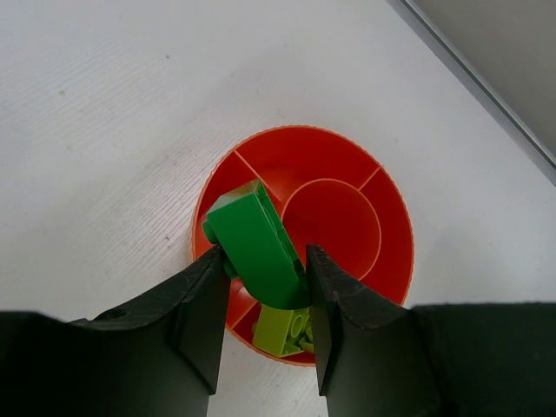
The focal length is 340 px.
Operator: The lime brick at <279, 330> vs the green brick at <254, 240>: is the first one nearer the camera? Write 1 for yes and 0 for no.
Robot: 0
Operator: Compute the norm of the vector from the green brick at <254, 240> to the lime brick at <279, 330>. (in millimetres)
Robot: 82 millimetres
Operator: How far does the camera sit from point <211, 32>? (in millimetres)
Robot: 322 millimetres
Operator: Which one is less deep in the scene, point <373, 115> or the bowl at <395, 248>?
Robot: The bowl at <395, 248>
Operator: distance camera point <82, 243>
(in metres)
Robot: 0.251 metres
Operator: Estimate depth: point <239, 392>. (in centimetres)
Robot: 26.5 centimetres
